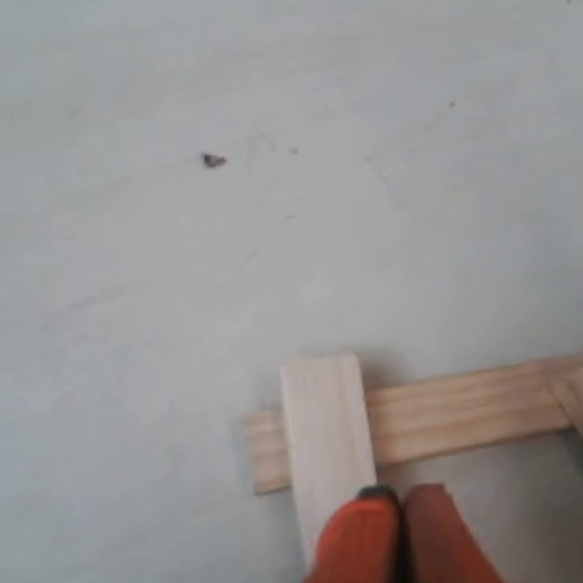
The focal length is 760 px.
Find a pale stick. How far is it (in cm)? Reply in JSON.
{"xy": [329, 442], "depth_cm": 16.8}
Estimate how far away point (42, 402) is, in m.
0.167
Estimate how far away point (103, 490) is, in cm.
16.3
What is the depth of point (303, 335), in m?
0.185
